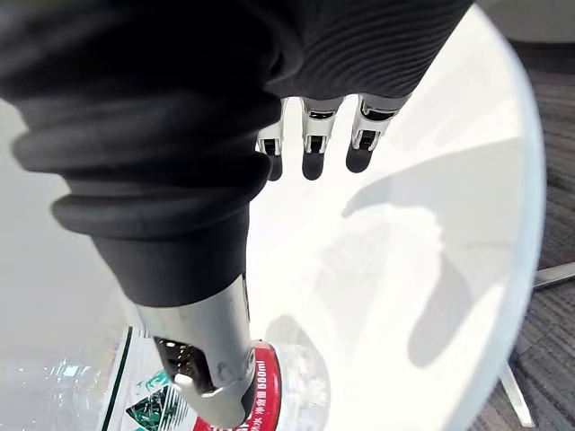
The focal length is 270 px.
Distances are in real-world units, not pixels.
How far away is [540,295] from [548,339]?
0.279ft

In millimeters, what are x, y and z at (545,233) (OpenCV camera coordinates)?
(572, 16, 576)

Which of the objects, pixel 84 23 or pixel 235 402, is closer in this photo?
pixel 84 23

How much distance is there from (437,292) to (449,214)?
0.04 metres

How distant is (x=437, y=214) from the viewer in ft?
0.43

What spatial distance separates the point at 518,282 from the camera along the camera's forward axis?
0.10 metres

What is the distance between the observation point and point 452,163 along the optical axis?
5.17 inches

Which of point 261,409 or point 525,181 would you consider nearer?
point 525,181

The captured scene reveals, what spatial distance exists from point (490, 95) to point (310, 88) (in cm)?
9.8

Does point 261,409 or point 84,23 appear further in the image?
point 261,409

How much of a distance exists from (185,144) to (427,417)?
0.13 metres

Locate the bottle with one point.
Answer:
(126, 395)

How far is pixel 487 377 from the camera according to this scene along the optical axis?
0.10 metres

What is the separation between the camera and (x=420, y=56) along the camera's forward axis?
6.9 centimetres

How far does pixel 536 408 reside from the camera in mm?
484

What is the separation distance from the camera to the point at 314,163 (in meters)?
0.16

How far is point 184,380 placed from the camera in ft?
0.22

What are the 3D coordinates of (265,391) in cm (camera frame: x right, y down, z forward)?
(-0.9, 10.8, 17.7)
